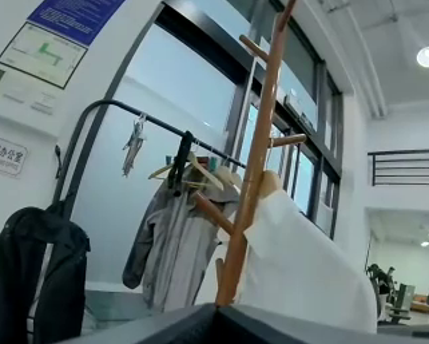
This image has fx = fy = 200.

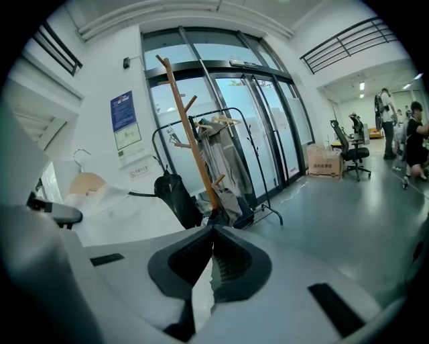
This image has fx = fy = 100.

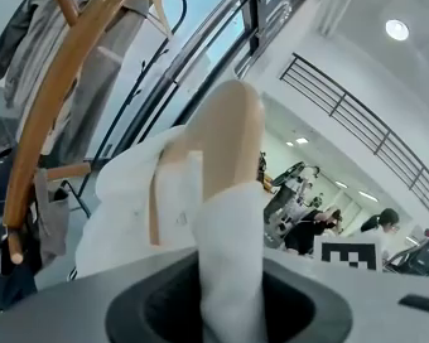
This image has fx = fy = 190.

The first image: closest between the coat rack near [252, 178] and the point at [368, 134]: The coat rack near [252, 178]
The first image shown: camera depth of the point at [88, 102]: 69.7 cm
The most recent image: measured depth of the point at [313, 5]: 270.8 cm
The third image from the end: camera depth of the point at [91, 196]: 92.7 cm
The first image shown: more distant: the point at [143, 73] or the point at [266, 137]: The point at [143, 73]
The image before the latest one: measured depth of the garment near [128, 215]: 22.2 cm
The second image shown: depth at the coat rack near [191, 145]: 44.3 cm
